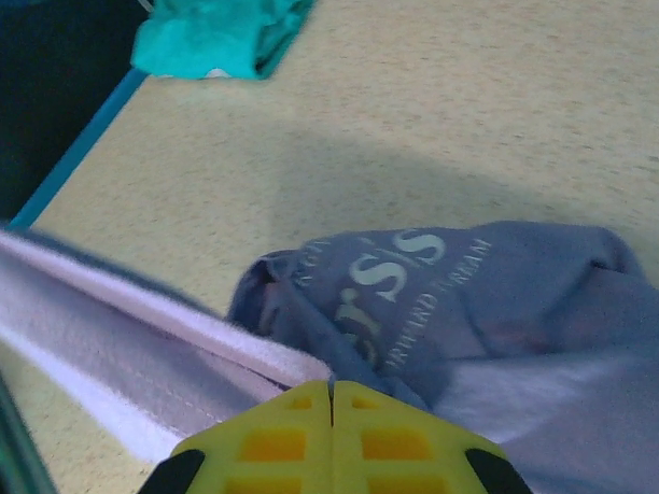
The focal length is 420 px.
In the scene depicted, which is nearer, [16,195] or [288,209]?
[288,209]

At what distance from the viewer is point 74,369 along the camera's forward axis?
11.7 cm

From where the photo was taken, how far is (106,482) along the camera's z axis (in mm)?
337

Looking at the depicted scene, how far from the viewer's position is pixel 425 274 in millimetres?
247

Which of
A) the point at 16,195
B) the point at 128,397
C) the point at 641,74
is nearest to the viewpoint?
the point at 128,397

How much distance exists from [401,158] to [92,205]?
0.395 meters

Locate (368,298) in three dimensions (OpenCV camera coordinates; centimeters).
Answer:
(2.4, 3.1, 25.4)

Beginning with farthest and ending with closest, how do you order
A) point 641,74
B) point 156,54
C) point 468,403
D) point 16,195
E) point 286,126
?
point 16,195
point 156,54
point 286,126
point 641,74
point 468,403

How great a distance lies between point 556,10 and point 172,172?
0.400 metres

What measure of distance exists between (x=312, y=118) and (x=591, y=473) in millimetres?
346

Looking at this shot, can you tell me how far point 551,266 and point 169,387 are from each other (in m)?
0.210

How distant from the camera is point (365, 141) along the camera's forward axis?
0.370 m

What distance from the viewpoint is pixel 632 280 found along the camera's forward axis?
22.0 centimetres

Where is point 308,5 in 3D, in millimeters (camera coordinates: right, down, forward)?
(-24, -277, 481)

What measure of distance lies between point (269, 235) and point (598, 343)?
0.838ft

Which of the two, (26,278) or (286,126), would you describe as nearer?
(26,278)

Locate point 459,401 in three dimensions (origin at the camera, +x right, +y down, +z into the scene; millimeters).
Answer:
(66, 78, 213)

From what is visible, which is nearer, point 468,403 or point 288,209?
point 468,403

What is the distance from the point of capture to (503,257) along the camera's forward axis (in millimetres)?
257

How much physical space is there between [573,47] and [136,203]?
45.0 cm

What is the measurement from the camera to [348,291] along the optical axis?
26.0 cm

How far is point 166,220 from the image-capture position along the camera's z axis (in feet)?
1.456

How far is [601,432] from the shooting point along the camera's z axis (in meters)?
0.185
